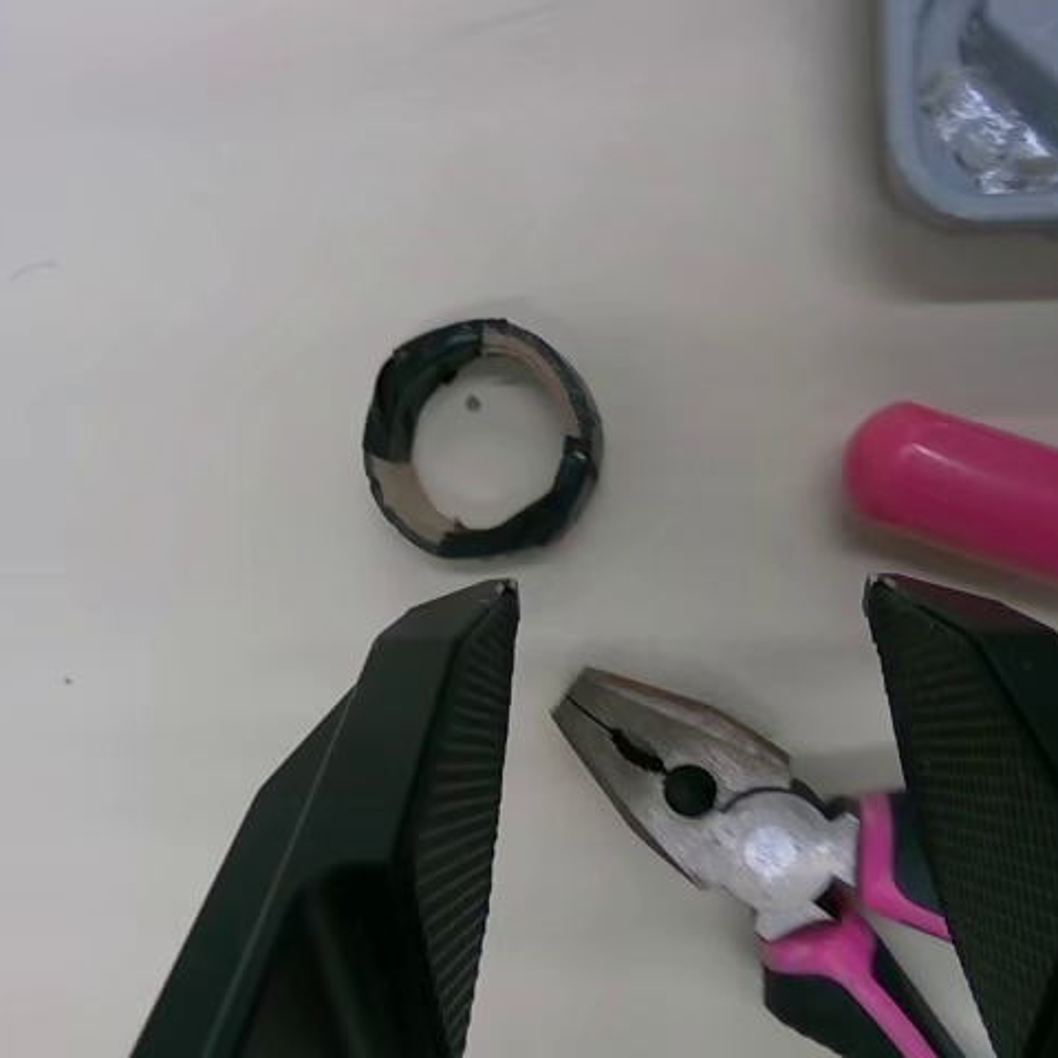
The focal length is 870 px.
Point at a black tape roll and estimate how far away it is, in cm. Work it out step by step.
Position in the image: (426, 362)
Endpoints: (482, 320), (482, 556)
Size in the image = 556 - 320 = 236 px
Real size ≈ 4.4 cm
Depth = focal length * real size / size in the image = 870 * 4.4 / 236 = 16.2 cm
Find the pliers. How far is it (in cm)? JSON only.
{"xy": [710, 794], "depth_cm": 15.2}
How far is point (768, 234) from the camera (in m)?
0.15
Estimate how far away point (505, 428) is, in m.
0.17
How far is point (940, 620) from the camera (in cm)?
8.4
